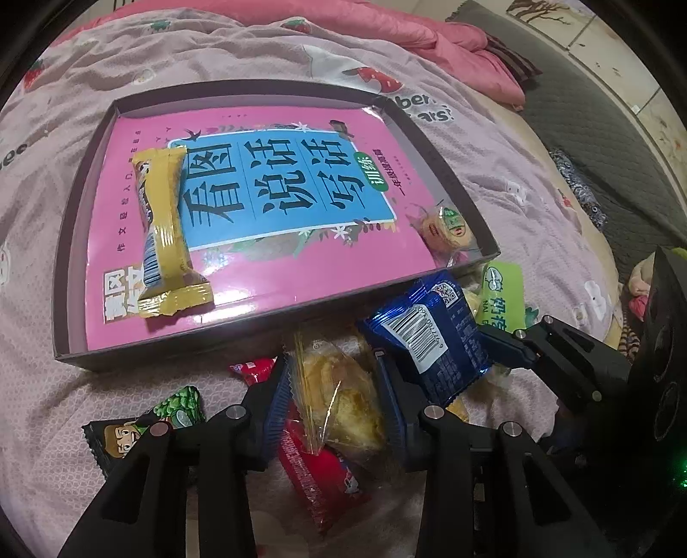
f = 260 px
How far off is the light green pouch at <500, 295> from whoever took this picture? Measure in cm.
15.6 cm.
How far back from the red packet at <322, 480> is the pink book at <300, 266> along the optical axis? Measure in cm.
5.2 cm.
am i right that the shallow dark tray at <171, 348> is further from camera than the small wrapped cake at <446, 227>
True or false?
False.
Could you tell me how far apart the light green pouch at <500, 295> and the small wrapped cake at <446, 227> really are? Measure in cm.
6.5 cm.
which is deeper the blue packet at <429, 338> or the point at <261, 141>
The point at <261, 141>.
